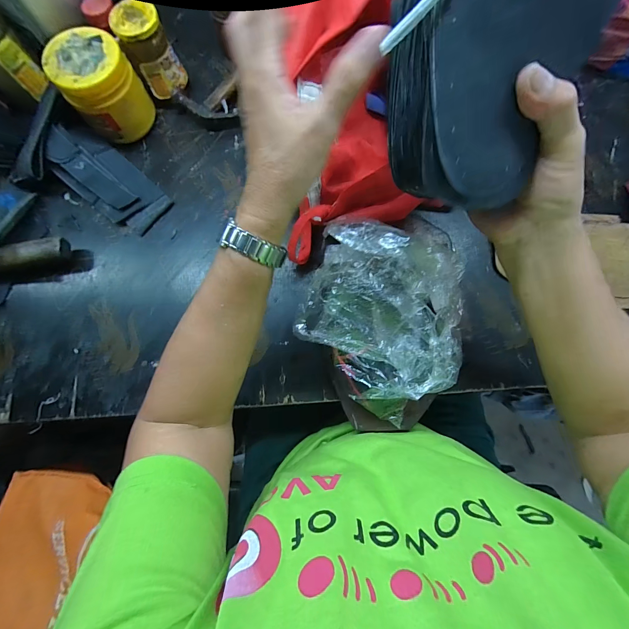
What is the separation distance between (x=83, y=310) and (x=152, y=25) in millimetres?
372

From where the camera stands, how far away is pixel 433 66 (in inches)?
6.78

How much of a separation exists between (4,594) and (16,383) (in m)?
0.332

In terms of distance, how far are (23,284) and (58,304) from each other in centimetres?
5.5

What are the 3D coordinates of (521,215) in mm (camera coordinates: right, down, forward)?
(157, -75, 228)

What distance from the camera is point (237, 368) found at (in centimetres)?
27.0

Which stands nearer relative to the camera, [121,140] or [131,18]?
[131,18]

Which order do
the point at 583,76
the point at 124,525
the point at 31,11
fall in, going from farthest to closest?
the point at 583,76, the point at 31,11, the point at 124,525

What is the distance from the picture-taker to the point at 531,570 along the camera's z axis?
163 millimetres

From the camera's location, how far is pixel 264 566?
7.29 inches

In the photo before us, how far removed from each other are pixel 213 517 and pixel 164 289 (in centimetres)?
29.2

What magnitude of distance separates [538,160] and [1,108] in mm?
662

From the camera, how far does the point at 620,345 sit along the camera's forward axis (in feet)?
0.775

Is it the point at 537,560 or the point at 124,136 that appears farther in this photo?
the point at 124,136

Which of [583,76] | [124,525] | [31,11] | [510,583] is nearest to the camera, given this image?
[510,583]

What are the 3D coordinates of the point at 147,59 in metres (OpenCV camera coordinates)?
(-0.225, -0.342, 0.401)

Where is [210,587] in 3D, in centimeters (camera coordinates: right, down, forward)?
(-6.2, 16.3, 17.8)

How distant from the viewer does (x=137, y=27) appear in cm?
36.9

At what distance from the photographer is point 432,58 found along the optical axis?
171 mm

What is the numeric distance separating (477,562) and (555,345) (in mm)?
185

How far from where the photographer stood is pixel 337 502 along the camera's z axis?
0.227 meters

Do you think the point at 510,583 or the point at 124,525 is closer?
the point at 510,583

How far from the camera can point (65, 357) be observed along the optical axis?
387 millimetres
